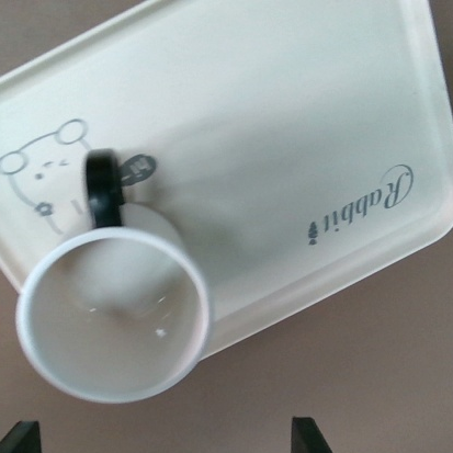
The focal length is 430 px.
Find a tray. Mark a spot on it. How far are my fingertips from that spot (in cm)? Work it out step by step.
Where the fingertips would meet: pixel (168, 428), depth ~ 16.4 cm
Tray: pixel (301, 143), depth ~ 27.8 cm
Forward = object depth - fingertip depth = 27.8 - 16.4 = 11.4 cm
Right of the fingertips ~ 8.0 cm
Down from the fingertips ~ -14.4 cm
Distance = sqrt(forward**2 + right**2 + down**2) = sqrt(11.4**2 + 8.0**2 + (-14.4)**2) = 20.0 cm
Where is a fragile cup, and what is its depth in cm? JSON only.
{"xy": [112, 318], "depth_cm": 29.5}
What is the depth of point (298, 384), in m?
0.348
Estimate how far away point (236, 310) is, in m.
0.314
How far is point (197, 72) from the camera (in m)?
0.255
